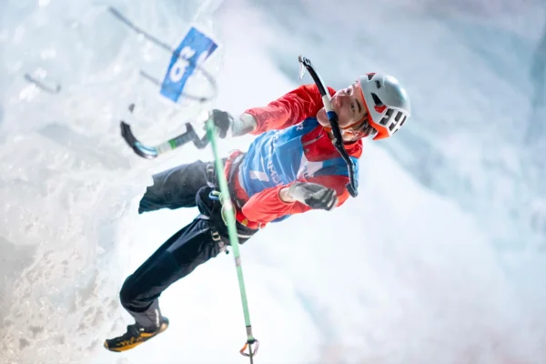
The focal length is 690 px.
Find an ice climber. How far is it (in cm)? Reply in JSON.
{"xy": [259, 182], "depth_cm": 276.9}
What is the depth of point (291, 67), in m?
3.56
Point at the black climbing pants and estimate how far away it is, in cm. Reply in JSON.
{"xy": [181, 241], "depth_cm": 279.6}
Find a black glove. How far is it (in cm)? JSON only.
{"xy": [314, 195], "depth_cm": 235.5}
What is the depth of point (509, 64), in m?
3.62
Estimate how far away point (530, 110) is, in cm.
367.3
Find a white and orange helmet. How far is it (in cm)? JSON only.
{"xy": [384, 103], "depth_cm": 258.4}
